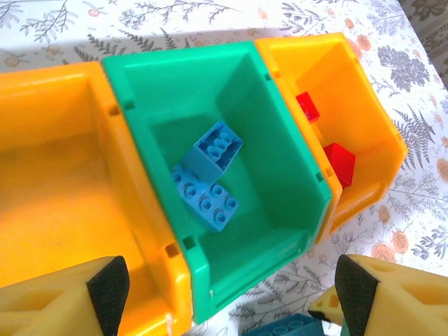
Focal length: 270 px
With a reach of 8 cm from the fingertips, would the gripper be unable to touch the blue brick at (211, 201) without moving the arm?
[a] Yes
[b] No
[a] Yes
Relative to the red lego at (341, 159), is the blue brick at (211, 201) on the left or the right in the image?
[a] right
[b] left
[b] left
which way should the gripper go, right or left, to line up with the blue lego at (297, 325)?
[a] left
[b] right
[b] right
